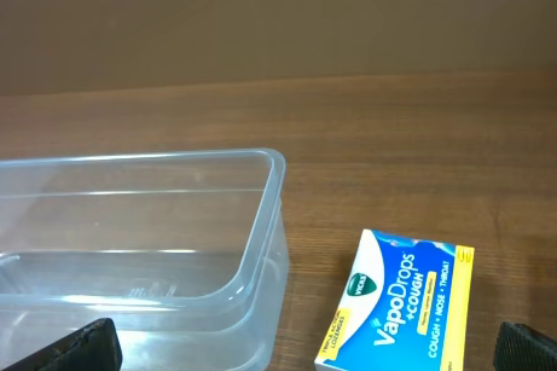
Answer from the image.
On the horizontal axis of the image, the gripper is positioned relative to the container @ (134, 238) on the right.
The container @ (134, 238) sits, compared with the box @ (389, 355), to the left in the photo.
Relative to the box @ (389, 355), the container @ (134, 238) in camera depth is farther.
